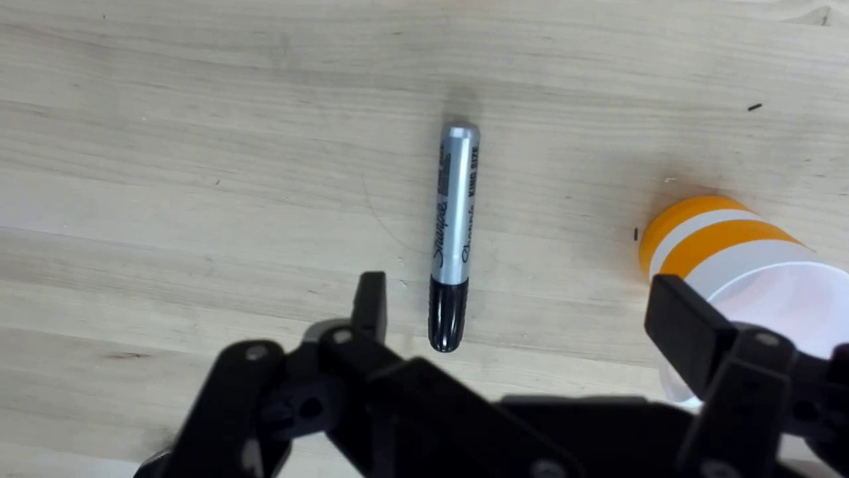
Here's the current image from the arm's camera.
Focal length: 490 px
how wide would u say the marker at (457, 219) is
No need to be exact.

0.02 m

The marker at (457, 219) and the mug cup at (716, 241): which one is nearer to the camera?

the mug cup

